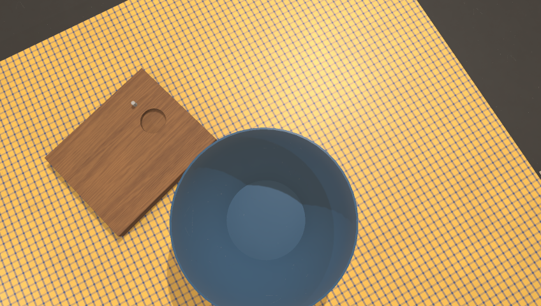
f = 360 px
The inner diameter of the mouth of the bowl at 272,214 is 234 millimetres.
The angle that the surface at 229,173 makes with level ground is 61 degrees.
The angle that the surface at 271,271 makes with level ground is 57 degrees.
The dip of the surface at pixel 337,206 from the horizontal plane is 68 degrees.
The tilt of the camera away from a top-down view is 11 degrees.
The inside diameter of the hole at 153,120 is 43 millimetres.
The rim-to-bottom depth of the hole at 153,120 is 8 millimetres.
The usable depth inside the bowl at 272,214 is 123 millimetres.
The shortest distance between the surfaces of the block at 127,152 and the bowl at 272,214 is 61 millimetres.
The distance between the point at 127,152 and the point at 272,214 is 255 millimetres.
